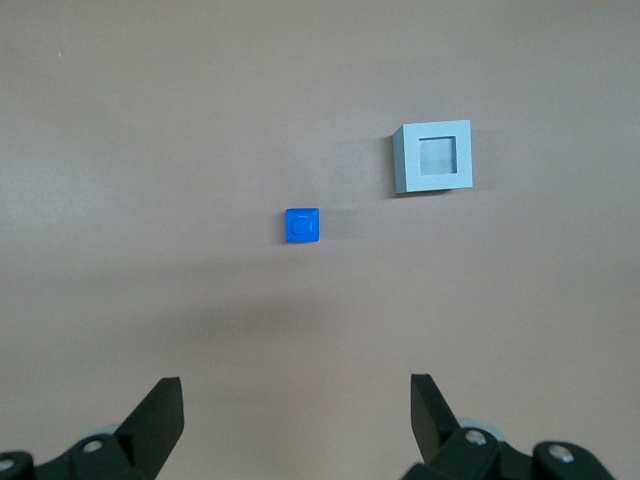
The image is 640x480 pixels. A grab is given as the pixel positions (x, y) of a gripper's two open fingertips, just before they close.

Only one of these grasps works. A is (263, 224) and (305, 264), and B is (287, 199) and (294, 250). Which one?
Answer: B

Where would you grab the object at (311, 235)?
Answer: [[280, 224], [326, 224]]

